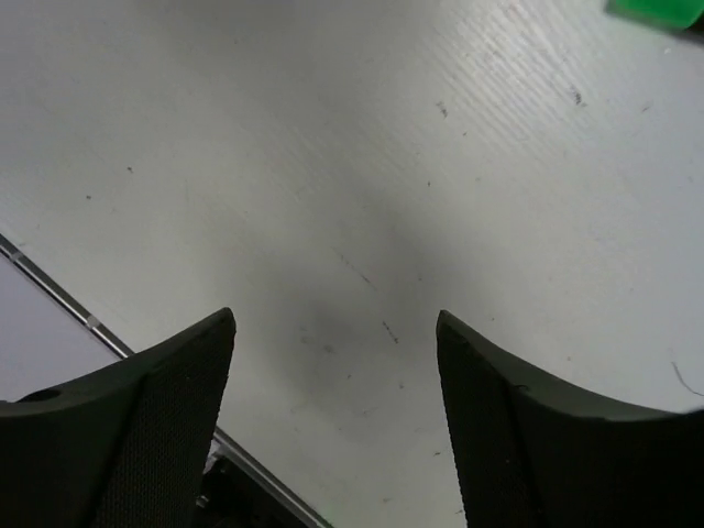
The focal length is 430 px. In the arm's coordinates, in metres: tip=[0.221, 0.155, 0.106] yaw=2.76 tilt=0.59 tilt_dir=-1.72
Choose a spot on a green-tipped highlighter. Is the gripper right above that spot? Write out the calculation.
Green-tipped highlighter: at (673, 19)
Where the gripper would land: (368, 248)
Gap right in the image ≈ 0.127 m
Gap up in the image ≈ 0.107 m
Image right, in the arm's axes = (cos(yaw), sin(yaw)) = (cos(2.76), sin(2.76)) = (-0.928, 0.372)
Image up, in the arm's axes = (-sin(yaw), cos(yaw)) = (-0.372, -0.928)
Move = gap right * image right + gap up * image up = 0.127 * (-0.928, 0.372) + 0.107 * (-0.372, -0.928) = (-0.158, -0.052) m
Goal = tip + move = (0.221, 0.155) + (-0.158, -0.052) = (0.063, 0.103) m
Distance to move = sqrt((-0.158)^2 + (-0.052)^2) = 0.166 m
Lined up (within 0.02 m)? 0.166 >= 0.02, so no
